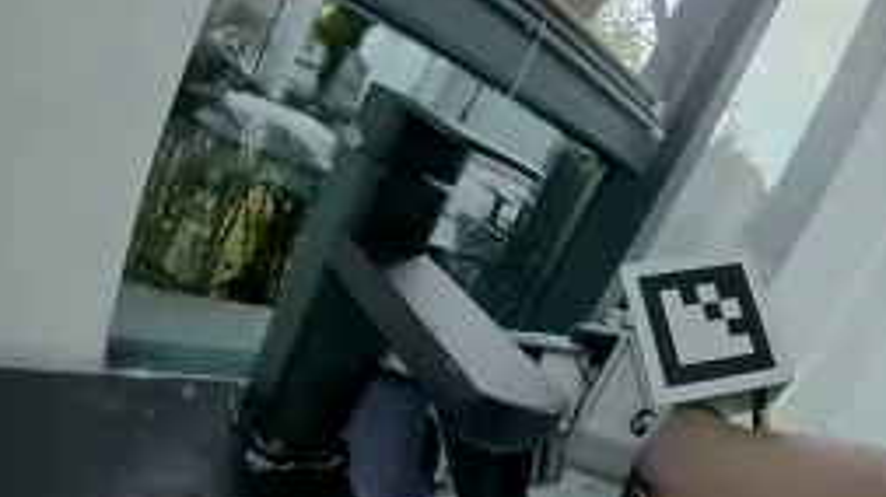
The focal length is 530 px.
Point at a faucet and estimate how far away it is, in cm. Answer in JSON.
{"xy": [369, 288], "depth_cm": 18.9}
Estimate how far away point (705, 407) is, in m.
0.216
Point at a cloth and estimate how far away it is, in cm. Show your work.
Position in the image: (390, 442)
Endpoints: (348, 448), (439, 448)
Apparent size = 439 - 348 = 91 px
Actual size ≈ 4.3 cm
Distance from the camera = focal length × actual size / apparent size = 530 × 4.3 / 91 = 25.0 cm
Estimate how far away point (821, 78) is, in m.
1.386
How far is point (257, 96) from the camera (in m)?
0.579
